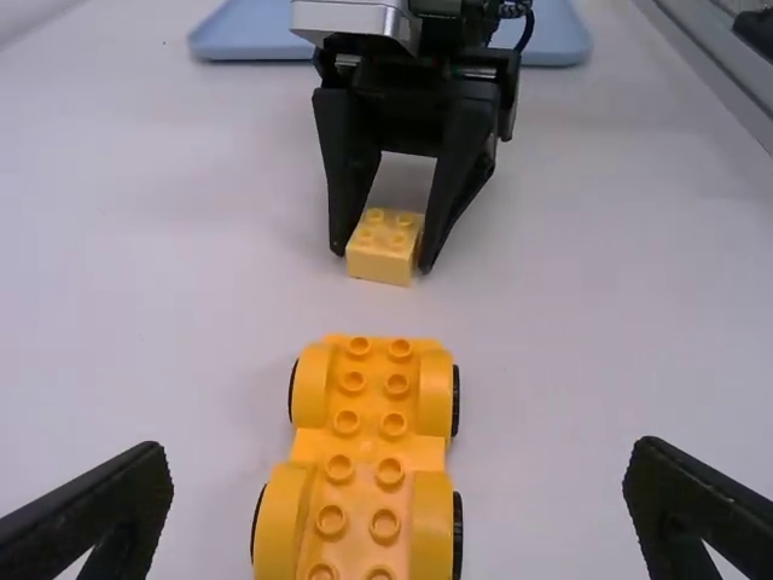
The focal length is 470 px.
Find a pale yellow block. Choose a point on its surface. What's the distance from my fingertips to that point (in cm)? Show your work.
Where the fingertips would meet: pixel (399, 465), depth: about 9.5 cm
Pale yellow block: pixel (382, 248), depth: about 23.0 cm
Ahead = object depth - fingertip depth = 23.0 - 9.5 = 13.5 cm
Right of the fingertips: about -0.8 cm
Down from the fingertips: about -5.7 cm
Total distance = sqrt(ahead^2 + right^2 + down^2) = sqrt(13.5^2 + (-0.8)^2 + (-5.7)^2) = 14.7 cm
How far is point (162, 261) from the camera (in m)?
0.253
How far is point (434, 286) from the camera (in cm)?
23.9
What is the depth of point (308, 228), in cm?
27.0
